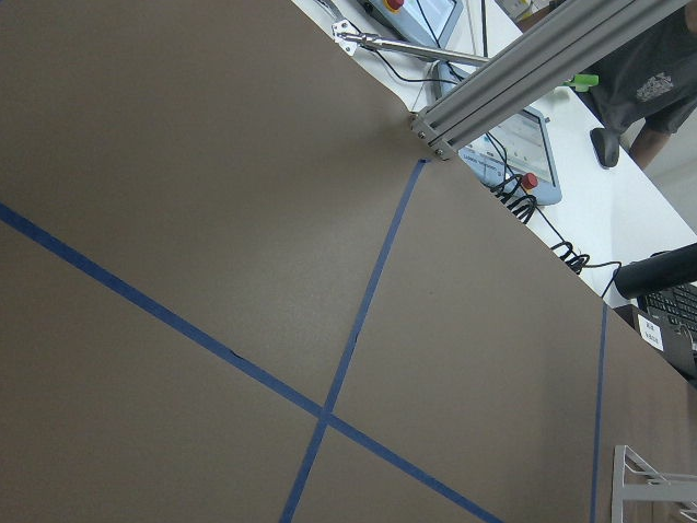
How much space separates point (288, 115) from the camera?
1.729 feet

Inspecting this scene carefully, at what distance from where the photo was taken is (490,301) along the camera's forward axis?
0.626 meters

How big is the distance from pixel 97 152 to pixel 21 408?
7.64 inches

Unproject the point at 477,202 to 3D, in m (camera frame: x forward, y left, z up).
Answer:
(0.677, -0.172, 0.078)

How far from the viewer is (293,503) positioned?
15.54 inches

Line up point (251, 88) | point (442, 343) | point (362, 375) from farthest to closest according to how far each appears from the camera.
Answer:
point (442, 343), point (251, 88), point (362, 375)

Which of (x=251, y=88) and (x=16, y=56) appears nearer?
(x=16, y=56)

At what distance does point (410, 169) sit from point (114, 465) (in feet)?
1.443

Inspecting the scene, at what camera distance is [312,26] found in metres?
0.596

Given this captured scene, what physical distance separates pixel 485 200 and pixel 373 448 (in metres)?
0.379

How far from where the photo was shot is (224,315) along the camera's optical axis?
16.24 inches

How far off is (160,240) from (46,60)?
0.539 ft

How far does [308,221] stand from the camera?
496 millimetres

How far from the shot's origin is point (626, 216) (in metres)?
1.211

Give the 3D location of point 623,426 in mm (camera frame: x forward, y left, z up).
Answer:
(713, -387, -232)

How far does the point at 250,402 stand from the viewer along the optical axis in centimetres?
40.1

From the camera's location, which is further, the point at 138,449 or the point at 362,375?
the point at 362,375

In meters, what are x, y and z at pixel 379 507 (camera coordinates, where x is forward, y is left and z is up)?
(0.439, -0.027, -0.213)

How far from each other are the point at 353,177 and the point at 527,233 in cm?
30.9

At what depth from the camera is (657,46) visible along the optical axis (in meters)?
1.373

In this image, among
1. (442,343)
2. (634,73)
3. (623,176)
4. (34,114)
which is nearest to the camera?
(34,114)

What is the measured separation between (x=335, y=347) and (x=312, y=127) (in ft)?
0.773

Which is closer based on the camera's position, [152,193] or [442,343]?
[152,193]
